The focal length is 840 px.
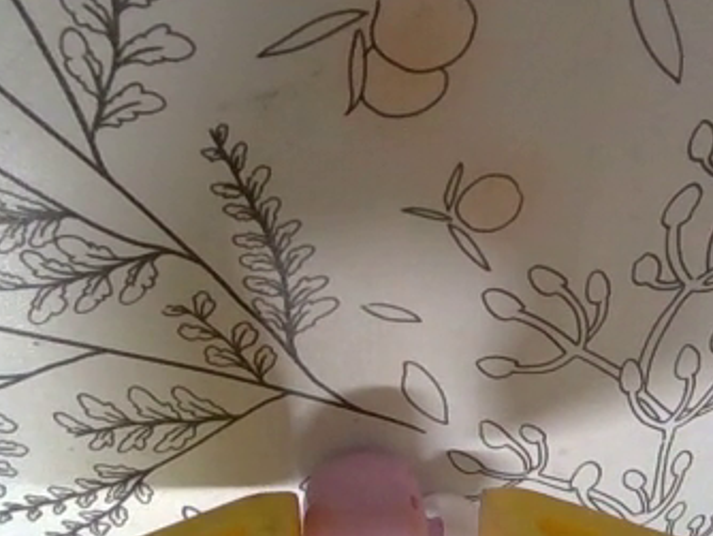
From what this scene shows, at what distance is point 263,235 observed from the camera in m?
0.081

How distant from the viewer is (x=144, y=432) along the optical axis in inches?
3.67

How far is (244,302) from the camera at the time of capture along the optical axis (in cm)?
8.5

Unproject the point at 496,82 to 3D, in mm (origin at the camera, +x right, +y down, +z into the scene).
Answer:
(13, -17, 75)

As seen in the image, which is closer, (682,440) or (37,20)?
(37,20)

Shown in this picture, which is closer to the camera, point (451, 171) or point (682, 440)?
point (451, 171)

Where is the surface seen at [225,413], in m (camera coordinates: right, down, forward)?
(-0.014, 0.016, 0.094)

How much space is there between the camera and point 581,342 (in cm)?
9.6

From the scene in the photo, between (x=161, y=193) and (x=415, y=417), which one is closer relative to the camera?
(x=161, y=193)

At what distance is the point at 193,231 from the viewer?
79 mm

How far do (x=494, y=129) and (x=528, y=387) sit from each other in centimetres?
3.5

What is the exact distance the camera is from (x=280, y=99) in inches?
2.85

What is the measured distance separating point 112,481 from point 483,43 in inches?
2.50

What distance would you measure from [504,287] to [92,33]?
48mm

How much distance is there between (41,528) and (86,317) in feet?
0.105

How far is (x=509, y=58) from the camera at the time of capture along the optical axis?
7.3cm

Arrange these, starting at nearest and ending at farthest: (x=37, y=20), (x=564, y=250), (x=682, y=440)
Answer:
(x=37, y=20), (x=564, y=250), (x=682, y=440)

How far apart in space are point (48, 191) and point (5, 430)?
30 millimetres

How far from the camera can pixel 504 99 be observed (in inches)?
2.98

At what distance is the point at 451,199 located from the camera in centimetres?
8.1

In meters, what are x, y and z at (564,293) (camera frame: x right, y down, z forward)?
(0.023, 0.003, 0.091)

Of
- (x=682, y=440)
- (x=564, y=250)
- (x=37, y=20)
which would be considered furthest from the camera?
(x=682, y=440)
